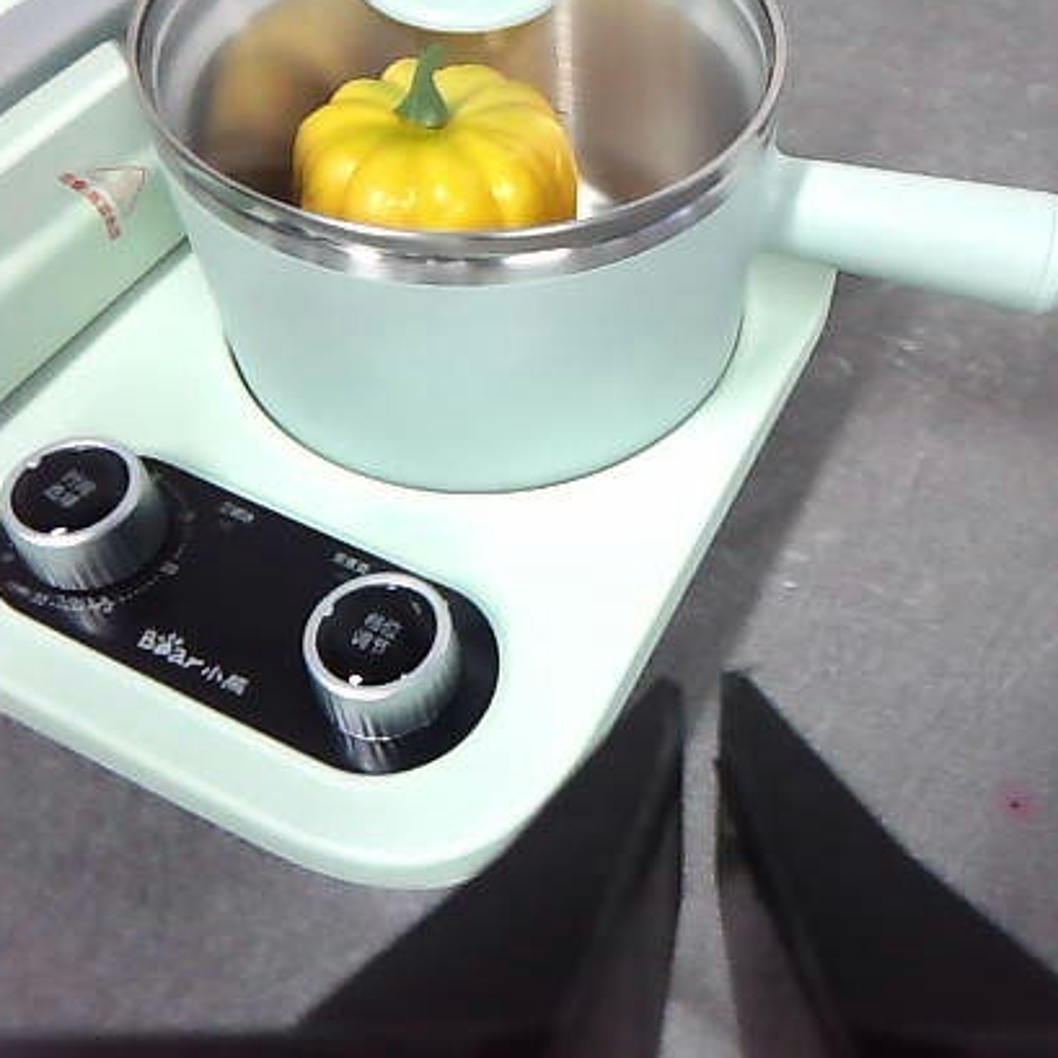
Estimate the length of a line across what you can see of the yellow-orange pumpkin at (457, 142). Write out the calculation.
Actual span ≈ 7.7 cm
Edges: (293, 142), (570, 142)
Span in the image = 570 − 293 = 277 px
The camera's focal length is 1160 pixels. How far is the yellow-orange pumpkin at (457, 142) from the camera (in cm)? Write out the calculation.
Depth = focal length × actual span / span in the image = 1160 × 7.7 / 277 = 32.2 cm
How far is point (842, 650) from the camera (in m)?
0.36
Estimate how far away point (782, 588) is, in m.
0.37
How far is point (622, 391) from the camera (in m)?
0.30
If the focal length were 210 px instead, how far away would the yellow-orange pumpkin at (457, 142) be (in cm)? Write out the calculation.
Depth = focal length × actual span / span in the image = 210 × 7.7 / 277 = 5.8 cm
